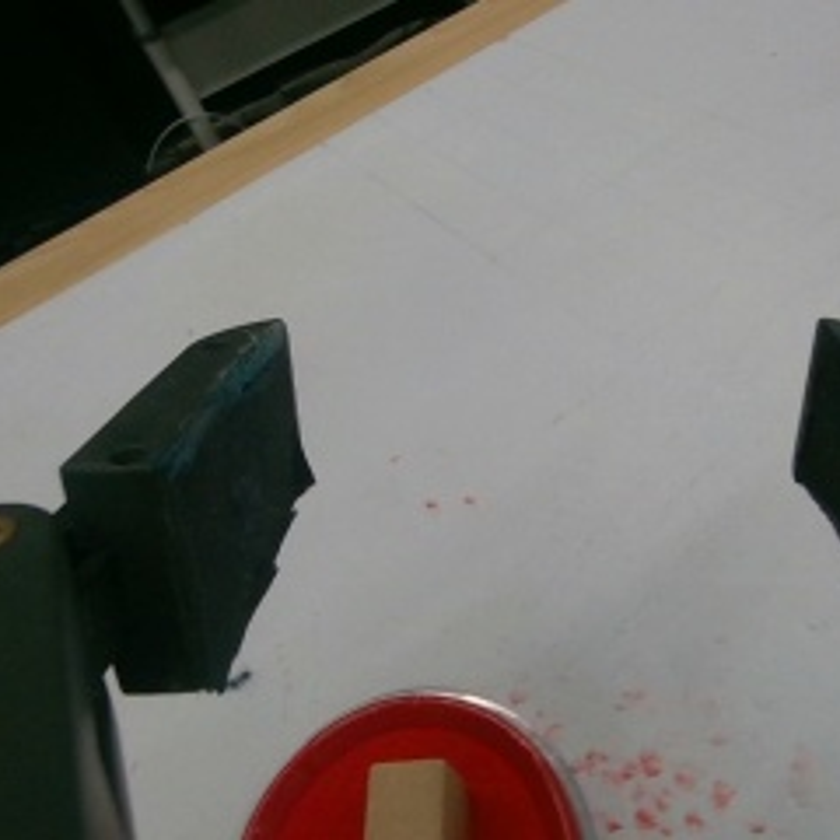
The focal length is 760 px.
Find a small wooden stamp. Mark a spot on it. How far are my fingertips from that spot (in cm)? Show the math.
Where the fingertips would meet: at (545, 387), depth ≈ 10.8 cm
Small wooden stamp: at (404, 803), depth ≈ 14.1 cm
Forward = object depth - fingertip depth = 14.1 - 10.8 = 3.3 cm
Right of the fingertips ≈ -2.5 cm
Down from the fingertips ≈ 7.6 cm
Straight-line distance = √(forward² + right² + down²) = √(3.3² + (-2.5)² + 7.6²) = 8.7 cm
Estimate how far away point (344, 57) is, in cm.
158.6
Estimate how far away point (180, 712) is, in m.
0.204
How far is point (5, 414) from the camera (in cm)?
30.3
